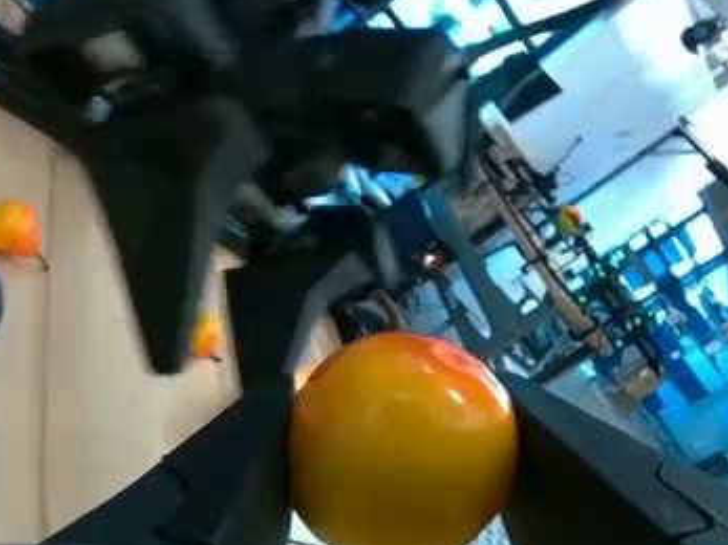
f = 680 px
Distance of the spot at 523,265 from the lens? It's roughly 147.8 in from the lens.
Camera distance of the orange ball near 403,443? Estimated at 3.3 in.
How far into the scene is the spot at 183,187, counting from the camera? Approximately 7.9 in.
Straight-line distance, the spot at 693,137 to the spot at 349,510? My estimate is 191.1 in.
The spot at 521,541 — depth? Approximately 3.6 in.
